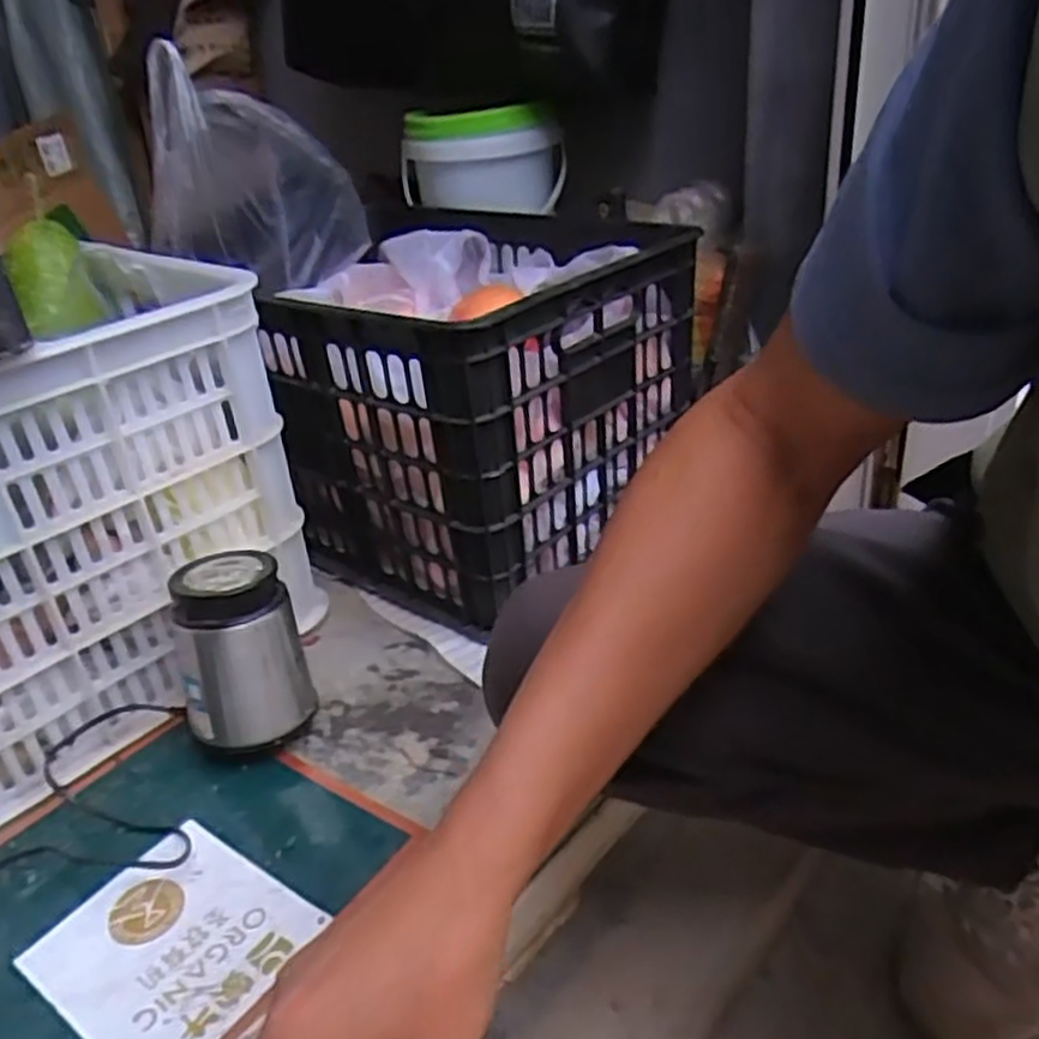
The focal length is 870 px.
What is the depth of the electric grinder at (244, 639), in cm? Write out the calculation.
Edges: (209, 555), (262, 749)
Physical size ≈ 15.4 cm
Apparent size = √((262 - 209)² + (749 - 555)²) = 201 px
Depth = focal length × physical size / apparent size = 870 × 15.4 / 201 = 66.7 cm
